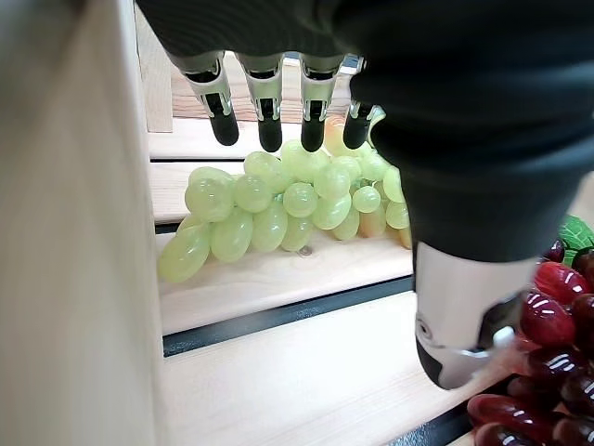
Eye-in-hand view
- estimated depth of the surface at (113,182): 114 mm
- estimated depth of the surface at (99,217): 108 mm
- estimated depth of the surface at (90,400): 100 mm
